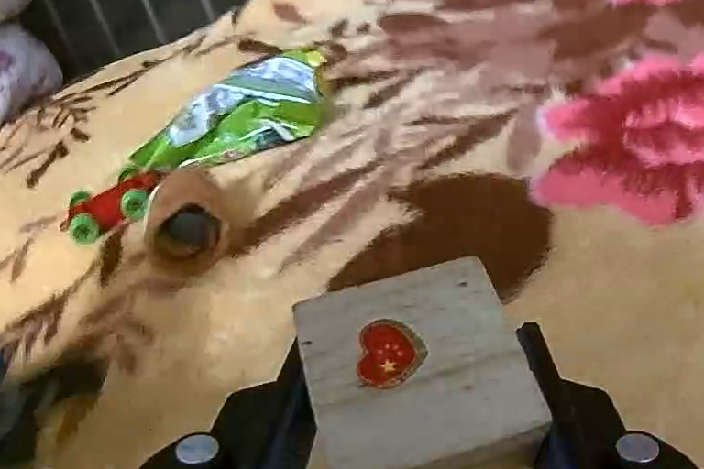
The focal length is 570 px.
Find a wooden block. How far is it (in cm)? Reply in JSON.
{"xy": [423, 387], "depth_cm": 8.5}
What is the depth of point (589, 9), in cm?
41.0
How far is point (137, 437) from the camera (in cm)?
19.7
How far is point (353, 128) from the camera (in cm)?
35.5
